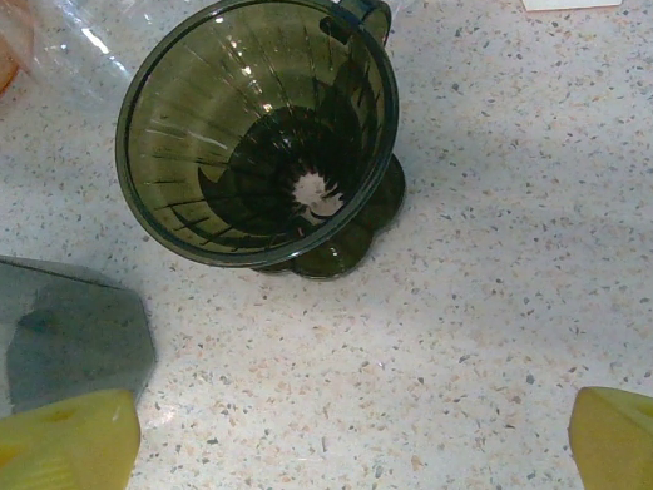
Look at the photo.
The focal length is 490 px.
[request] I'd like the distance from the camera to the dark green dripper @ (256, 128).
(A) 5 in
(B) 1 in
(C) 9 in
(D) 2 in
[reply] (C) 9 in
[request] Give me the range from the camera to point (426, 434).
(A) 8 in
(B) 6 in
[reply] (A) 8 in
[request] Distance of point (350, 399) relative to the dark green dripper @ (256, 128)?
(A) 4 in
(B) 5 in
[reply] (B) 5 in
